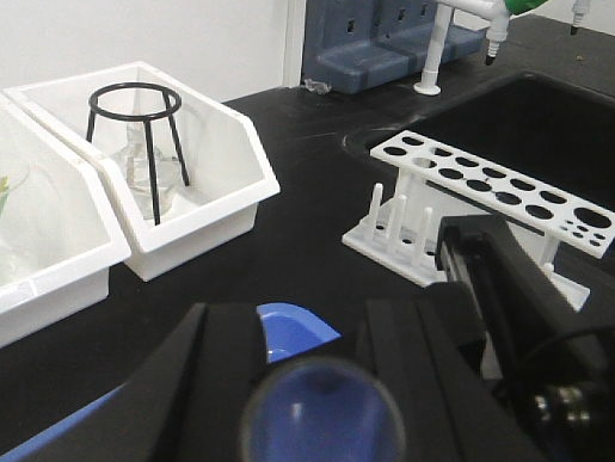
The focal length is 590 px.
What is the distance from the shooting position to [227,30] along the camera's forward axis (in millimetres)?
811

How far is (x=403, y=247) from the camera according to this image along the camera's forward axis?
1.897 ft

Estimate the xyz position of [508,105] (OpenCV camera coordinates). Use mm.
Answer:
(368, -230, 1071)

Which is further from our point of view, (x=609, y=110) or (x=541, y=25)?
(x=541, y=25)

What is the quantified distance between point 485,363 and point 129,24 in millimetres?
676

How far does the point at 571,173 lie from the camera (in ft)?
3.31

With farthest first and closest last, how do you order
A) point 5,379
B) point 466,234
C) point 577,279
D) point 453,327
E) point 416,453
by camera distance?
point 577,279, point 5,379, point 466,234, point 453,327, point 416,453

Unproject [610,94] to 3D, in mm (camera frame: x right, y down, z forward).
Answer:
(539, -242, 1038)

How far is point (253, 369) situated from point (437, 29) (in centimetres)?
90.3

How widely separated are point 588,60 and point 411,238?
2.752ft

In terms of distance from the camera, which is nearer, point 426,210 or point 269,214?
point 426,210

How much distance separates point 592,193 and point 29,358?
0.86 m

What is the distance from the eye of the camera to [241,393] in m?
0.09

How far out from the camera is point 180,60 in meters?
0.78

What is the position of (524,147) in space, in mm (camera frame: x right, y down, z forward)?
(396, -152, 1068)

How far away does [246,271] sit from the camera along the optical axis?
1.838ft

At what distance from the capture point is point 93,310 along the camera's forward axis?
1.644 ft

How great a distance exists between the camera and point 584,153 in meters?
1.04

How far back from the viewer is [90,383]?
1.456 feet

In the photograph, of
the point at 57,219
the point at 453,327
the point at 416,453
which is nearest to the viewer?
the point at 416,453

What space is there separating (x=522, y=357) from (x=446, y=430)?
0.204 feet

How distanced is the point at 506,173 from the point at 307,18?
462 mm

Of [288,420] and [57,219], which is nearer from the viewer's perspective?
[288,420]
